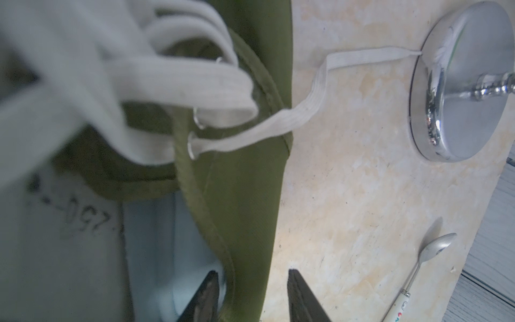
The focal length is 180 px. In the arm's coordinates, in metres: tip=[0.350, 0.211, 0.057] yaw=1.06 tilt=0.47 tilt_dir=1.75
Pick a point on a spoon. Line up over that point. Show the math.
Spoon: pixel (440, 243)
Where the gripper would land: (234, 230)
Error right in the image ≈ 0.280 m
Error up in the image ≈ -0.063 m
Image right, in the arm's axes = (cos(yaw), sin(yaw)) = (cos(1.06), sin(1.06)) = (0.489, 0.872)
Image up, in the arm's axes = (-sin(yaw), cos(yaw)) = (-0.872, 0.489)
Move = error right × image right + error up × image up = 0.280 × (0.489, 0.872) + (-0.063) × (-0.872, 0.489) = (0.192, 0.213) m
Goal = tip + move = (0.350, 0.211) + (0.192, 0.213) = (0.542, 0.424) m
Distance to move = √(0.192² + 0.213²) = 0.287 m
Lined up to begin with (within 0.02 m)? 0.287 ≥ 0.02, so no
